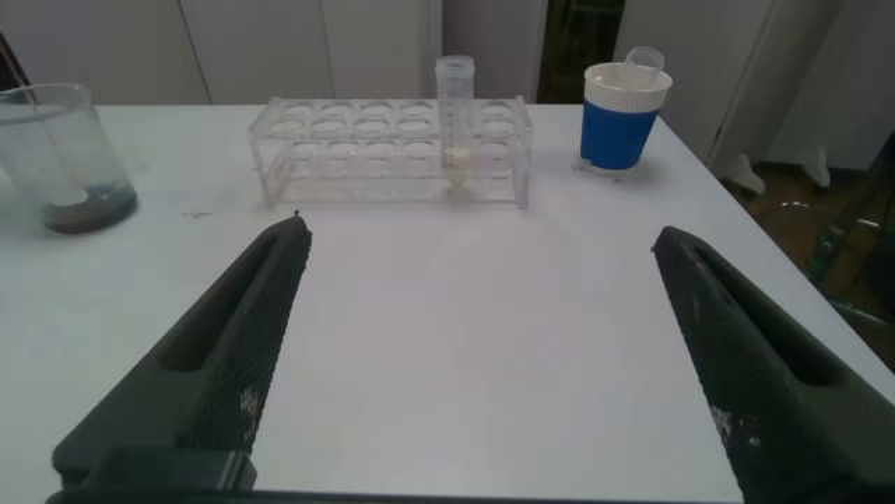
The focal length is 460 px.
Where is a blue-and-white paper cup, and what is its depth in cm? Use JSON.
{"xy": [620, 107], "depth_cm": 40.6}
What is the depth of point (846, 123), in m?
1.69
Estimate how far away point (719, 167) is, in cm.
164.2
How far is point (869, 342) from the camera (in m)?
1.11
